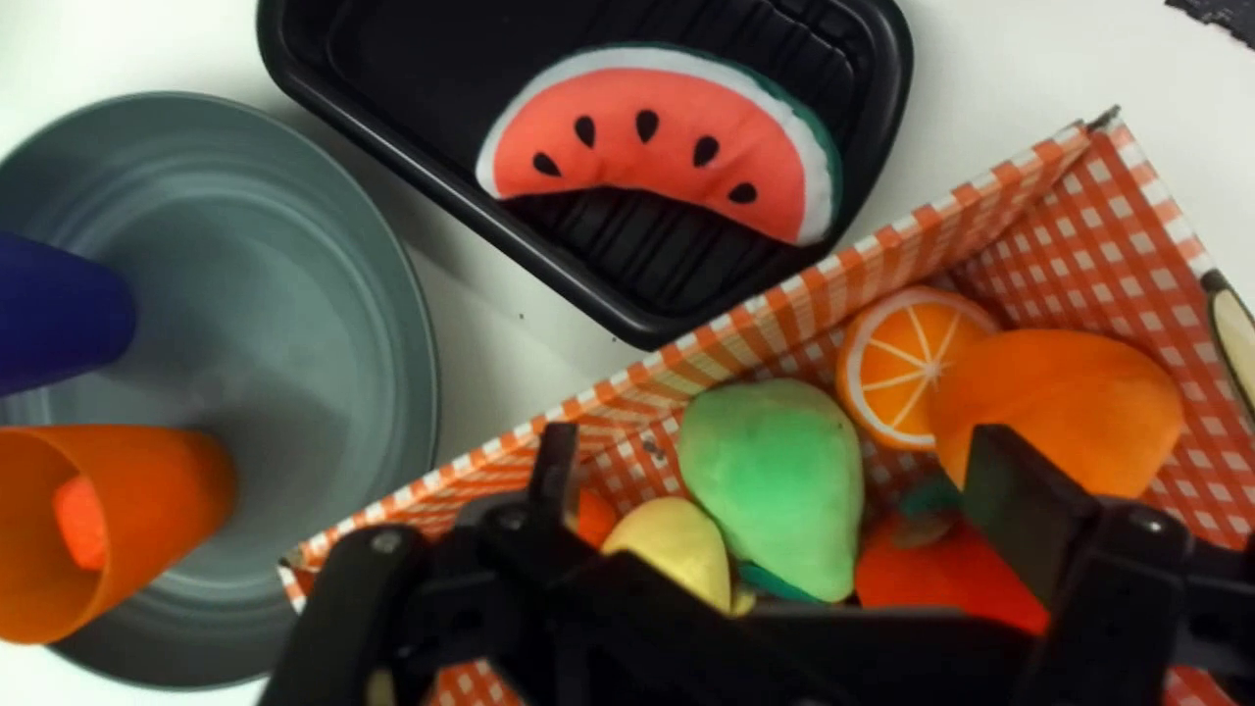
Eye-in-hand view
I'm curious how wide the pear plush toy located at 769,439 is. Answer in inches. 2.2
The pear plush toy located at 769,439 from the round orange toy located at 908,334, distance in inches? 2.2
